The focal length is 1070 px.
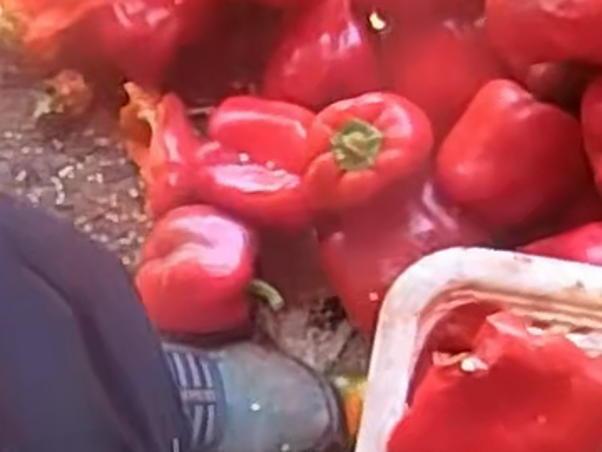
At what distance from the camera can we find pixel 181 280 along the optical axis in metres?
0.662

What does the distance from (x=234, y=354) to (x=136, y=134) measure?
18.8cm

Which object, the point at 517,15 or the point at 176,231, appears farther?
the point at 176,231

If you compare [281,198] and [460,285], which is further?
[281,198]

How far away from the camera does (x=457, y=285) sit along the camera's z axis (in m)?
0.438

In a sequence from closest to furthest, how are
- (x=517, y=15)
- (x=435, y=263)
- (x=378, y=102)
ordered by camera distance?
(x=435, y=263), (x=517, y=15), (x=378, y=102)

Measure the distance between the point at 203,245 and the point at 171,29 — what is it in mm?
167

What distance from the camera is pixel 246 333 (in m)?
0.692

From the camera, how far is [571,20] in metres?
0.550

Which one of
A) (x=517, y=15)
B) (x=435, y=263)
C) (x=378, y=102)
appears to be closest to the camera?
(x=435, y=263)

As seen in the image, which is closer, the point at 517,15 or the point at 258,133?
the point at 517,15

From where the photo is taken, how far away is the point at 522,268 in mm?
436

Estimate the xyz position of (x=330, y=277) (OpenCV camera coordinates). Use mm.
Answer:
(19, 32, 683)

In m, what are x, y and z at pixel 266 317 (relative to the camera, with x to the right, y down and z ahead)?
(-0.022, 0.059, 0.694)

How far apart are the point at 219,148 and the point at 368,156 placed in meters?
0.110

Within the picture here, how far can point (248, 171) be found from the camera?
68.0cm

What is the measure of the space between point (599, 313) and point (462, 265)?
2.42 inches

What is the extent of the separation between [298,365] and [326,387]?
2.3cm

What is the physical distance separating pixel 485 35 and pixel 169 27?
24.5 centimetres

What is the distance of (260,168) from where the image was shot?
68.0cm

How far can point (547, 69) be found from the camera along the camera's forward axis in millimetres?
570

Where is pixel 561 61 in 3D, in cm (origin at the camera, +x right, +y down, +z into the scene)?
(13.7, -8.7, 56.4)

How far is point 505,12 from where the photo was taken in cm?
56.6
